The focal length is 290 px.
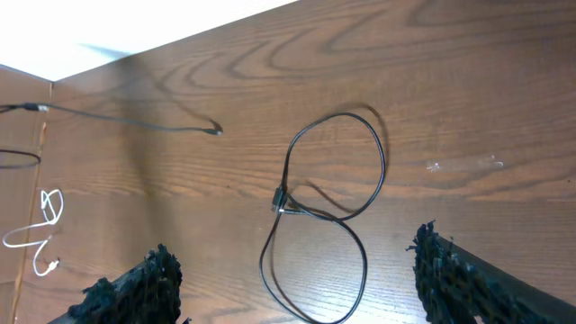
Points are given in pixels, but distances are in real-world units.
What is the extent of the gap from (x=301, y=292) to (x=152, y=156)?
430mm

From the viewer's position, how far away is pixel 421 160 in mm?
389

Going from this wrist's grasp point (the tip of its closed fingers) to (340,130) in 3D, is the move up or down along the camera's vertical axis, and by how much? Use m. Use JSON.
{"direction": "up", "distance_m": 0.082}

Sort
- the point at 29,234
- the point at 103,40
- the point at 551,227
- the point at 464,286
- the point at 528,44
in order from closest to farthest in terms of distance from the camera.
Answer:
1. the point at 464,286
2. the point at 551,227
3. the point at 528,44
4. the point at 103,40
5. the point at 29,234

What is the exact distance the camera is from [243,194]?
516 mm

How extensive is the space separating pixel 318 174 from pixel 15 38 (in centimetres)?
77.6

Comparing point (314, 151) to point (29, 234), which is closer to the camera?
point (314, 151)

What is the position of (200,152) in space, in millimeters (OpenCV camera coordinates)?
(-168, -16, 578)

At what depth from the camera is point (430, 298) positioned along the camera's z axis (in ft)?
0.246

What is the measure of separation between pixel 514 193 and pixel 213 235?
0.455 m

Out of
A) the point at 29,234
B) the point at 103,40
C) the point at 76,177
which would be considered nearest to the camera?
the point at 103,40

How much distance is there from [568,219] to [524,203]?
0.128ft

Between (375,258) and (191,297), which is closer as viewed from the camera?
(375,258)

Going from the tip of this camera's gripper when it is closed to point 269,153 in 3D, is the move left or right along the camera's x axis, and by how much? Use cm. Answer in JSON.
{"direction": "left", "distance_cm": 2.6}

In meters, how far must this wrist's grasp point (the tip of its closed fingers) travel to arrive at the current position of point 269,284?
0.409

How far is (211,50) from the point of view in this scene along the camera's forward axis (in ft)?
1.975

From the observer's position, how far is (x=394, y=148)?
40.9 centimetres

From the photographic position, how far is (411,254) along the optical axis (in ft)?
1.244

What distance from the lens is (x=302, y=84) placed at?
0.491 metres

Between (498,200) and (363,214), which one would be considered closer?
(498,200)

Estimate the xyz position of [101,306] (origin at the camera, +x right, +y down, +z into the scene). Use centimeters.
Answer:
(-3.9, 3.1, 6.2)

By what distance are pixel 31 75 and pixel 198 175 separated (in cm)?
71.7

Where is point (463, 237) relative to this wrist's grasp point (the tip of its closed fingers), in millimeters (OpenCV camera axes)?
(219, 59, 261)

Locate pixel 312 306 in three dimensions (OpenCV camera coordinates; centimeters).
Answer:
(4.1, 21.6, 43.1)

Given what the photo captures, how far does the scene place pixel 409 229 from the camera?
15.16 inches

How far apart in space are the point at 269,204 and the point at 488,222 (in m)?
0.304

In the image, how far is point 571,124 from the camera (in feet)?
1.062
